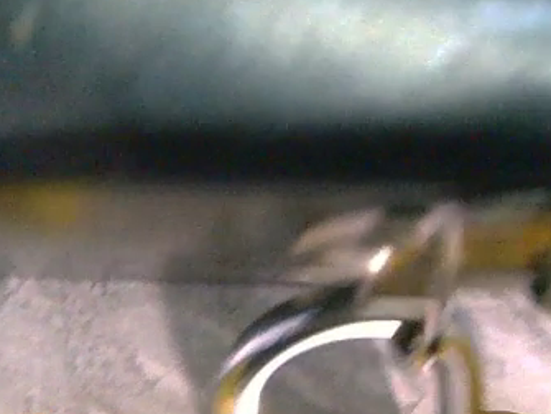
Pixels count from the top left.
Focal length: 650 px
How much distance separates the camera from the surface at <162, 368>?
106 mm.

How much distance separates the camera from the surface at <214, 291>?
108 mm.

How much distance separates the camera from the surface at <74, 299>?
107 mm.

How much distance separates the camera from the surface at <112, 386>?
105 mm.

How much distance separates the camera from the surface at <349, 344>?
108 mm.

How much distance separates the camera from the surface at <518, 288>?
110 mm.

